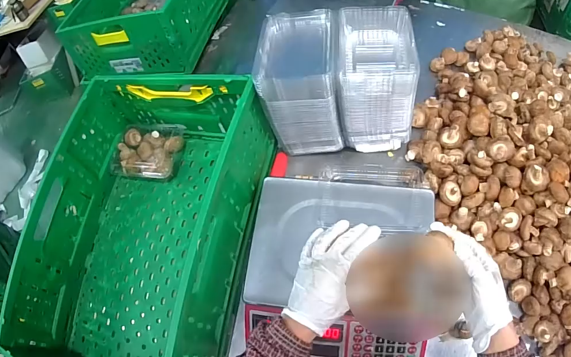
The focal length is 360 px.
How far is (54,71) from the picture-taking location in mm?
1808

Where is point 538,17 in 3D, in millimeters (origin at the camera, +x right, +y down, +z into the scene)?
(1190, -802, 1270)

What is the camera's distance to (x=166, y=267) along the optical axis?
662 millimetres

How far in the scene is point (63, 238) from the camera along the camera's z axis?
24.35 inches

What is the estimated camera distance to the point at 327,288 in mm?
398

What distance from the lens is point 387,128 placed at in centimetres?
62.5

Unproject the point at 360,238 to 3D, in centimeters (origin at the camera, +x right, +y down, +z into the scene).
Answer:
(9.3, 7.6, 43.9)

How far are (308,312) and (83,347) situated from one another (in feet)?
1.752

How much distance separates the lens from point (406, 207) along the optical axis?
0.548 m

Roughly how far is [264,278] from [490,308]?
0.326m

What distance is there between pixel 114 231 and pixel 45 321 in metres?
0.256

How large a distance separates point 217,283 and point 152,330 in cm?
21.5

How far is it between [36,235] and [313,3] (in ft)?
2.651

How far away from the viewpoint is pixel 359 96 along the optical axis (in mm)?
557

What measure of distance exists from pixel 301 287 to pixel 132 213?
0.482 m

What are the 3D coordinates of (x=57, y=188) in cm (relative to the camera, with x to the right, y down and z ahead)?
(-45.2, 1.8, 59.5)

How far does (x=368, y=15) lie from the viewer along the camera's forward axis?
1.953 ft

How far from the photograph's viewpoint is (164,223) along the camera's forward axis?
0.703 m
